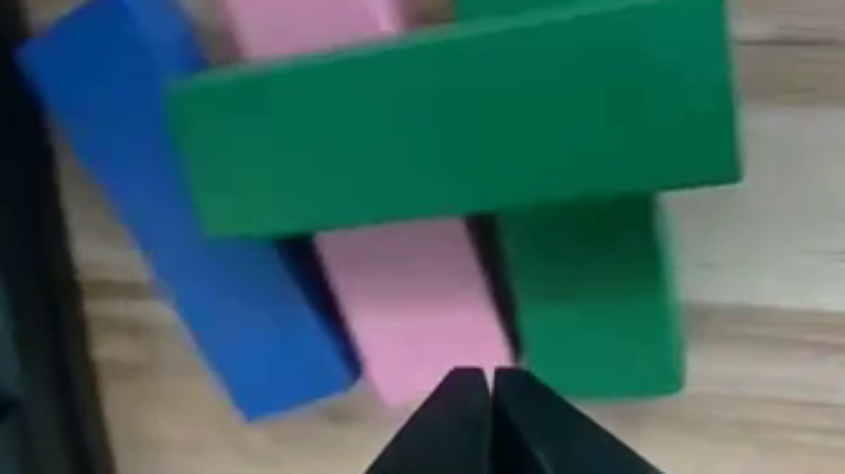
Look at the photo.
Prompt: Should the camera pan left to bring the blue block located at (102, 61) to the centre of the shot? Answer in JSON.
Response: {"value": "yes"}

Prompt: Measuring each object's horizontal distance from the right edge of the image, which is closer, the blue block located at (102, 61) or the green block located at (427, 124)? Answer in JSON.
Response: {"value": "the green block"}

